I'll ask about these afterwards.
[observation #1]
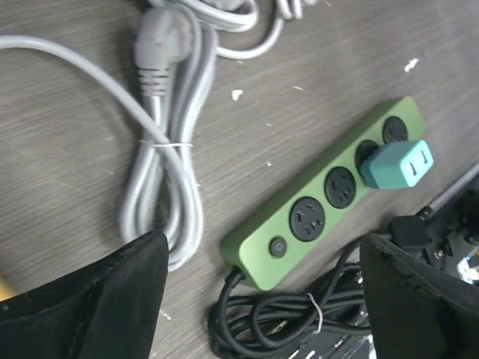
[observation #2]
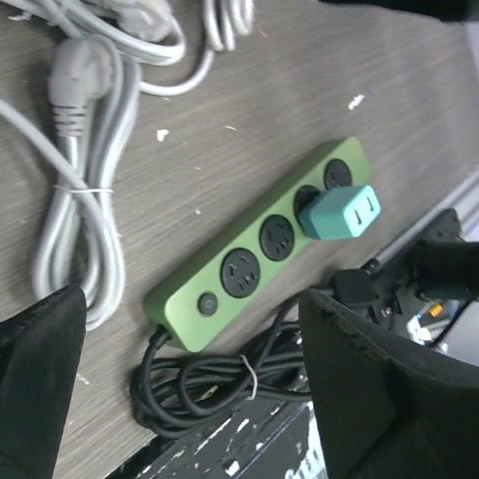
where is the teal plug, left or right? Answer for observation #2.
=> Right
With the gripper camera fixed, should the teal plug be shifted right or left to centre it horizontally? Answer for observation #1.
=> Left
